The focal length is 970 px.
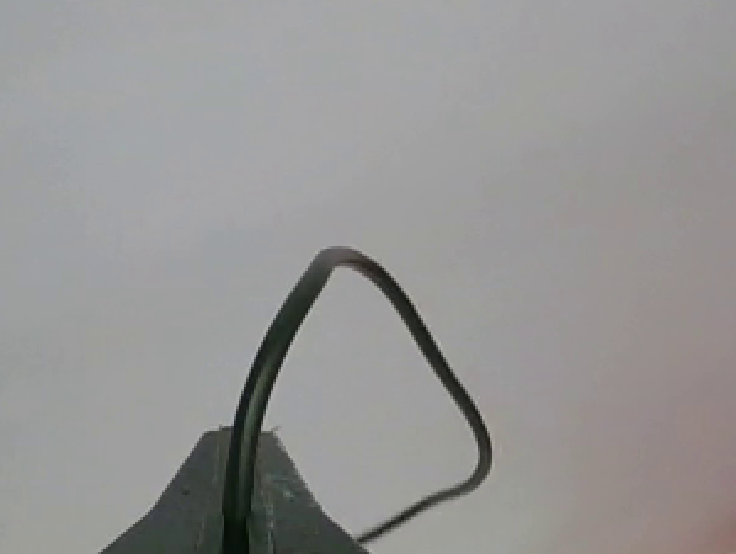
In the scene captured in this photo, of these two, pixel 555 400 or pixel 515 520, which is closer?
pixel 555 400

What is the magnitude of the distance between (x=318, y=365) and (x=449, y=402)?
9.4cm

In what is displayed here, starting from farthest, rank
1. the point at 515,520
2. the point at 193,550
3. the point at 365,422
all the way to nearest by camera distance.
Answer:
the point at 515,520
the point at 365,422
the point at 193,550

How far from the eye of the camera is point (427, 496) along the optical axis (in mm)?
607

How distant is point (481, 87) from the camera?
46.7 cm

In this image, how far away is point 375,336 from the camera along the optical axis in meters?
0.522

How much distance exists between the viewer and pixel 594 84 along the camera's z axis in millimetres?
491

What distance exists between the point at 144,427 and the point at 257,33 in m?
0.212

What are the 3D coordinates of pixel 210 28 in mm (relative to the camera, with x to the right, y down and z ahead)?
(-66, -103, 403)

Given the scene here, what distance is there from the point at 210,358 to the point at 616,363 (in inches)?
10.18

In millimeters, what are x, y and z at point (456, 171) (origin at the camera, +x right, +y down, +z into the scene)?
(42, -51, 487)

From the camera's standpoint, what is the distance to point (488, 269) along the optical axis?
20.78 inches

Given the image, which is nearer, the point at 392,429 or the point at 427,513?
the point at 392,429

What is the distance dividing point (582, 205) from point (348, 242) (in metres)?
0.131

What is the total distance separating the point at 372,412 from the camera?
21.73 inches

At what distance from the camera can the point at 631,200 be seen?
54.0cm

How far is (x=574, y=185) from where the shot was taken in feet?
1.705

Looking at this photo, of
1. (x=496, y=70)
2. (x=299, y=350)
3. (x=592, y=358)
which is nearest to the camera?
(x=496, y=70)

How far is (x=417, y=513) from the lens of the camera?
0.613 metres

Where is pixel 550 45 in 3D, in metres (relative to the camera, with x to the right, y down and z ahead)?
(0.083, -0.107, 0.470)

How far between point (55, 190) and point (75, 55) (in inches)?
2.38

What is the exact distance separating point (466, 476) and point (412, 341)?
0.407 ft

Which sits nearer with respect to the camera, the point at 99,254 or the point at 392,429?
the point at 99,254
